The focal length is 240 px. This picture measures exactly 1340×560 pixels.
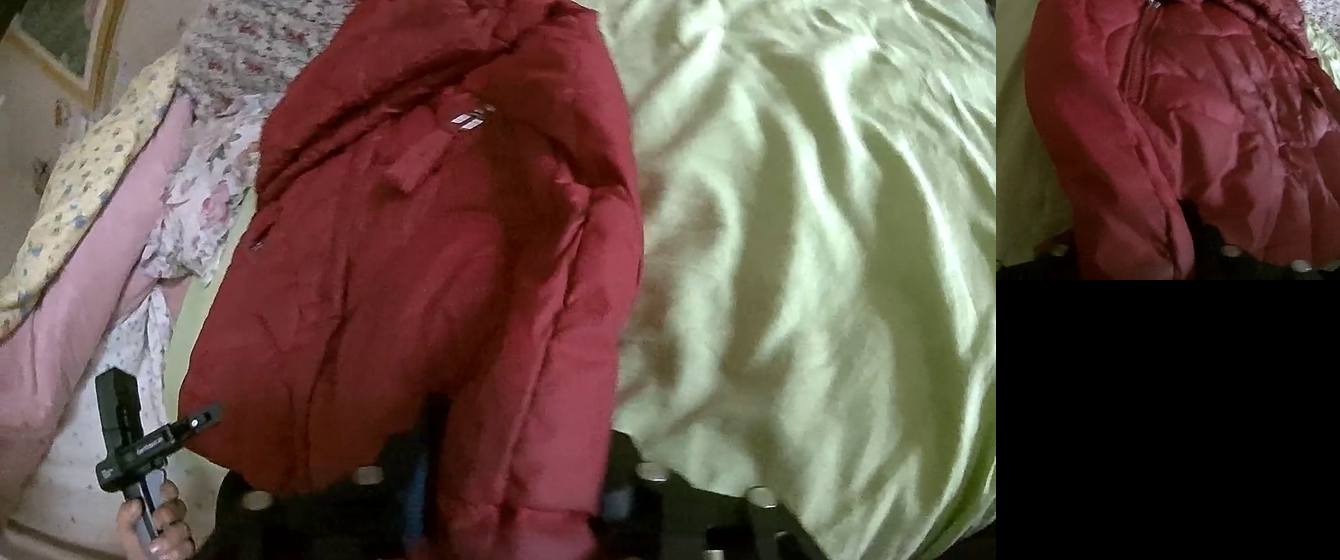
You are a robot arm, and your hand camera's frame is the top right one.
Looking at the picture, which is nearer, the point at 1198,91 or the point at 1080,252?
the point at 1080,252

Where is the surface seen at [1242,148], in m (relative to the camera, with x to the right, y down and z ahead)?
(0.053, 0.006, 0.164)

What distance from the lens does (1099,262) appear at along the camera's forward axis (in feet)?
0.24

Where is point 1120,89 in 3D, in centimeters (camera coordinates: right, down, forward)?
(-2.7, -3.0, 13.7)

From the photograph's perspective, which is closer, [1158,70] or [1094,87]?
[1094,87]

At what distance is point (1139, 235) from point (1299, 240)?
0.510 feet

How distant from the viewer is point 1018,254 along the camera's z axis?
0.10m

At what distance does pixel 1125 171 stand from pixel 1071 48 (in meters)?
0.07

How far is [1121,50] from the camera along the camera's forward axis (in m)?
0.15

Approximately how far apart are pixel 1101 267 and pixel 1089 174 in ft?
0.11

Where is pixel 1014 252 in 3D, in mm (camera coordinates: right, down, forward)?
(-83, 62, 100)

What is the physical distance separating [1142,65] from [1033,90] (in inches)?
3.03

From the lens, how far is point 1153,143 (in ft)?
0.41

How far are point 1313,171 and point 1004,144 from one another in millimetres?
270

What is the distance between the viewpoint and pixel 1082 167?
3.40 inches

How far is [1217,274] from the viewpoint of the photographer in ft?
0.23

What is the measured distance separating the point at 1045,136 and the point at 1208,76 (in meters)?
0.13

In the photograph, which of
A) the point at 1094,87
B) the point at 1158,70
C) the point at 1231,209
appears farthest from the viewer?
the point at 1158,70

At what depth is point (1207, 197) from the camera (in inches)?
5.24

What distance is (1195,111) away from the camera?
153 millimetres

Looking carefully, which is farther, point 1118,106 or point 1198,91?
point 1198,91

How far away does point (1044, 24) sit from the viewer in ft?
0.38

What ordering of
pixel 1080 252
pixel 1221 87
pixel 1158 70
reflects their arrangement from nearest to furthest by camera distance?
pixel 1080 252, pixel 1158 70, pixel 1221 87
